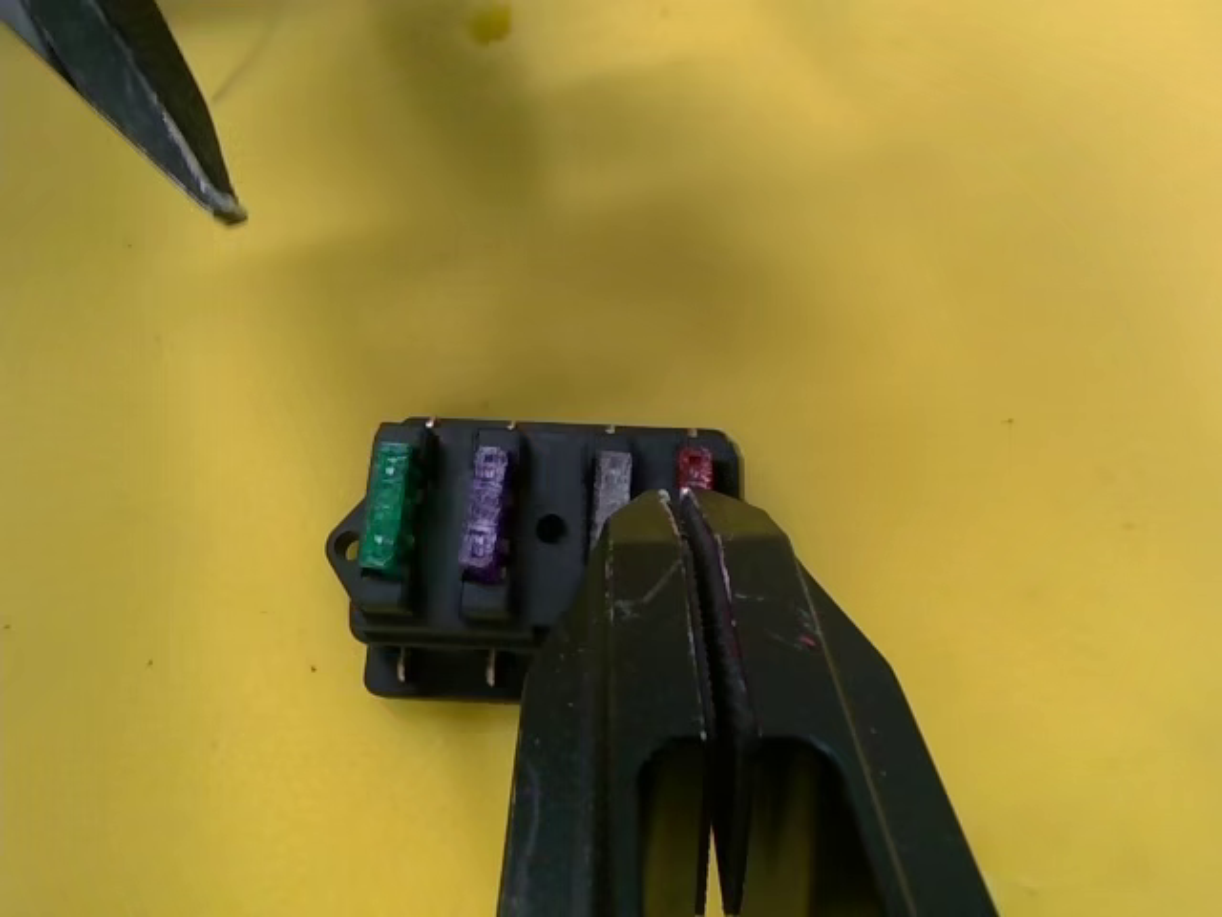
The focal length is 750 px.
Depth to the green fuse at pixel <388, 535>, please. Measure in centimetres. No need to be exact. Around 12 cm.
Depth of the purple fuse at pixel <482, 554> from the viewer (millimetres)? Roughly 117 mm from the viewpoint.
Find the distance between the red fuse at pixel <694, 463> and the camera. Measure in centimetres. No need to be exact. Maybe 12 cm.
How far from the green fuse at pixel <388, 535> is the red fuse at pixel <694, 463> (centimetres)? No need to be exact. Around 5 cm, point to point.
